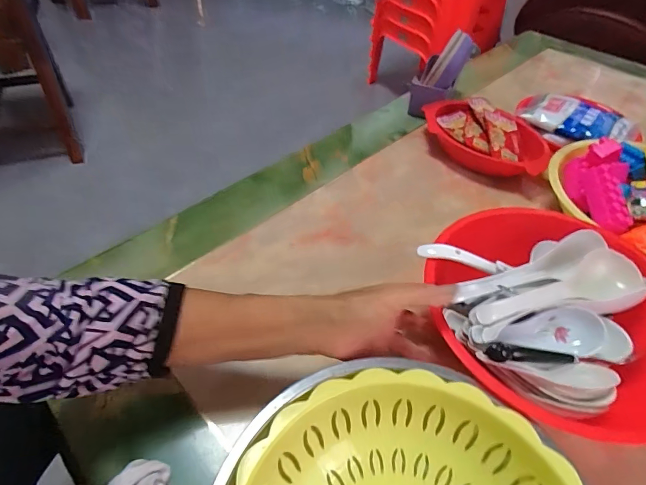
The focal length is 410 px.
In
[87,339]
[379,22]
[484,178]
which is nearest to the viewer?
[87,339]

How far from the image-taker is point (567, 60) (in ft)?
3.06

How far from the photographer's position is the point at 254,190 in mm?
597

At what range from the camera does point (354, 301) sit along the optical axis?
1.064 ft

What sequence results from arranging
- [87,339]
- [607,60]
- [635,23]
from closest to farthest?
1. [87,339]
2. [607,60]
3. [635,23]

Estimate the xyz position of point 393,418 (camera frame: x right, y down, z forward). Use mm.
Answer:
(59, 147, 339)

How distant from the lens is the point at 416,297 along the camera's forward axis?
0.33 metres

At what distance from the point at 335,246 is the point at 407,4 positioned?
138.8 cm

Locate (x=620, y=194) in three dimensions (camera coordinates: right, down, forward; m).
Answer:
(0.362, -0.058, 0.493)

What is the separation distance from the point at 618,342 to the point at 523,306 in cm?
10.4

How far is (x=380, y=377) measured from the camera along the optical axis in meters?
0.33

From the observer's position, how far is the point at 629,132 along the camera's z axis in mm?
658

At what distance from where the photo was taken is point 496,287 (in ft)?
1.24

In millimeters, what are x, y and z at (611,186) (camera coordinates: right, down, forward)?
(352, -68, 495)

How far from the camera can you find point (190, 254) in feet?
1.66

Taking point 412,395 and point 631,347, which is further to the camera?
point 631,347

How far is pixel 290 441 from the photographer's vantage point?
1.008ft

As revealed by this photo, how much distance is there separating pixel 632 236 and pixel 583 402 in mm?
235

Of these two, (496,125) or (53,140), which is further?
(53,140)

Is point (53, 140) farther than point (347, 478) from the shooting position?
Yes

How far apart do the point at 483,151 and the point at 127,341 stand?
538 millimetres

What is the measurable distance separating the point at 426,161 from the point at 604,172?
0.24 meters

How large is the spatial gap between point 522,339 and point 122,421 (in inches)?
14.68
